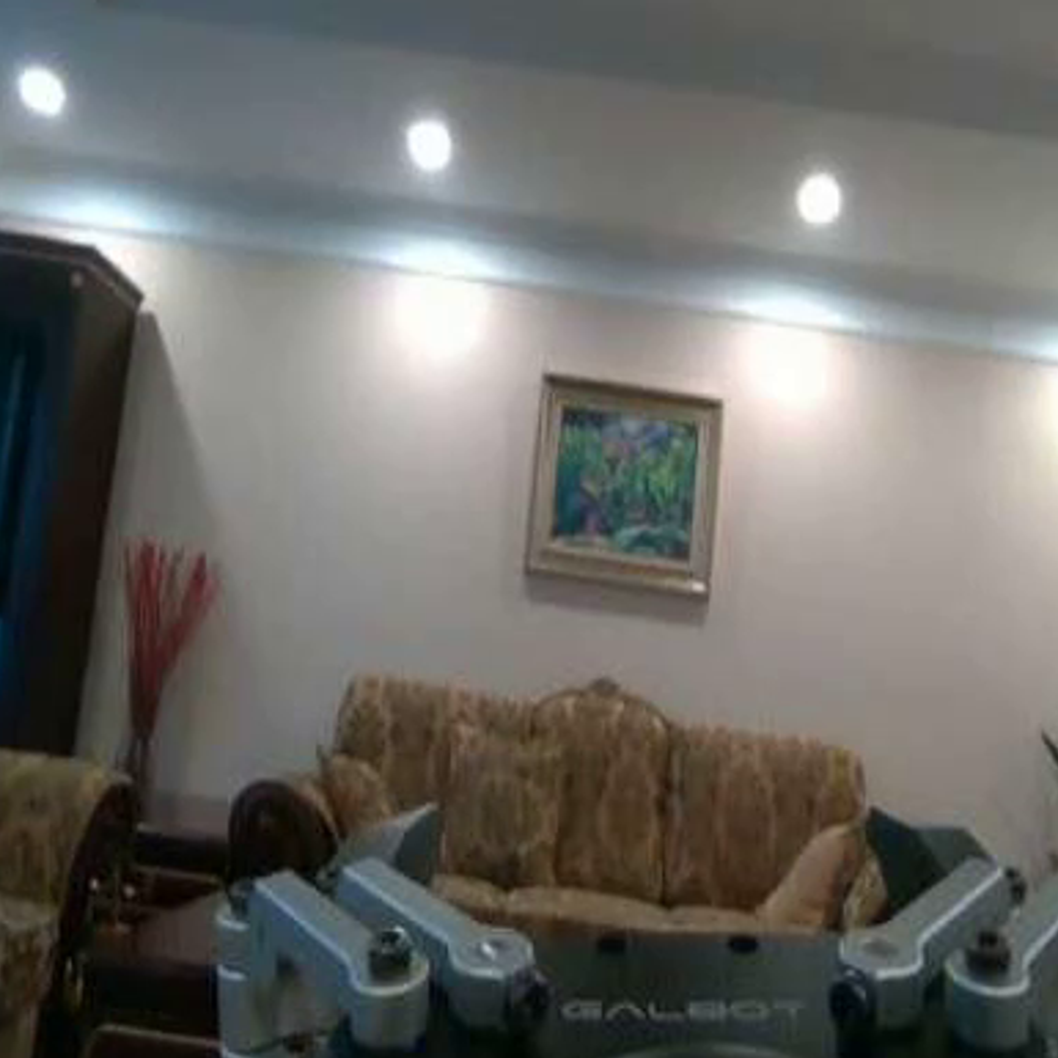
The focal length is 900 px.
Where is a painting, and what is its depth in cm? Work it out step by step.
Location: (625, 482)
Edges: (534, 478), (715, 496)
Apparent size = √((715 - 534)² + (496 - 478)²) = 182 px
Real size ≈ 77.3 cm
Distance = focal length × real size / apparent size = 900 × 77.3 / 182 = 382.3 cm
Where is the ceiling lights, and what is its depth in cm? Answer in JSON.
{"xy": [823, 199], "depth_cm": 349.9}
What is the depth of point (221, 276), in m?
3.917
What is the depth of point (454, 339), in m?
3.897
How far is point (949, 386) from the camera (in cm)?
391.7
